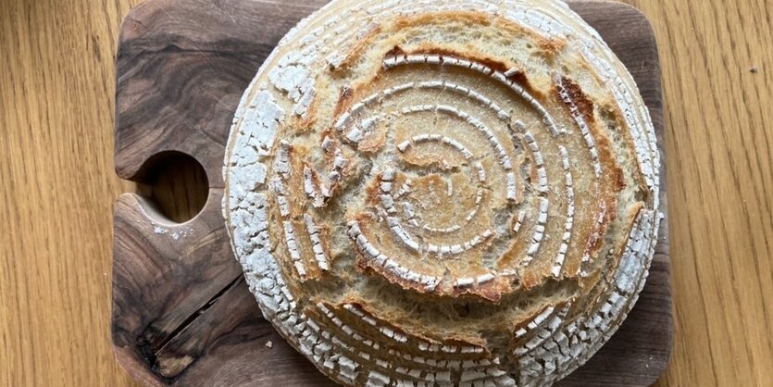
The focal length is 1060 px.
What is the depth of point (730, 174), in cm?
54.0
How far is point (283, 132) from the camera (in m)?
0.472
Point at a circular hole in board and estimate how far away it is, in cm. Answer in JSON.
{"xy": [174, 186], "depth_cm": 54.6}
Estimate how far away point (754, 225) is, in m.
0.539
